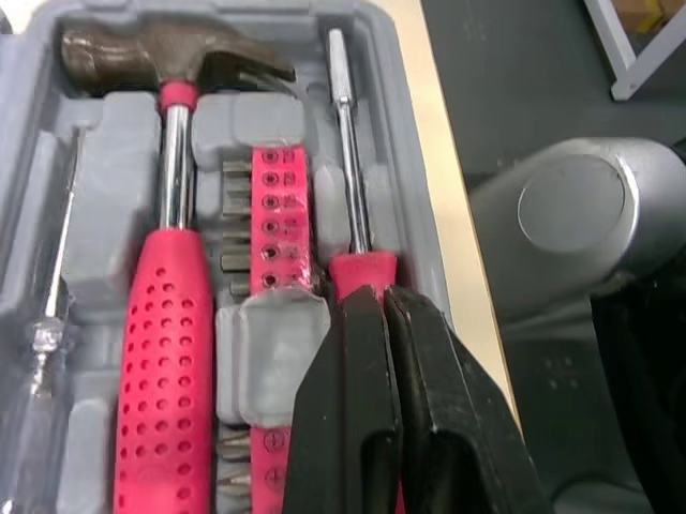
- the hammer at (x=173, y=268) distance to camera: 107 millimetres
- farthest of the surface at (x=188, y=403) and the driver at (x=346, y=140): the driver at (x=346, y=140)
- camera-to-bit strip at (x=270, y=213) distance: 118 millimetres
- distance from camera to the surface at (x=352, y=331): 73 millimetres
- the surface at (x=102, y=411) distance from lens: 101 millimetres
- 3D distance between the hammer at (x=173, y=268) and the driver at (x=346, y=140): 66 millimetres
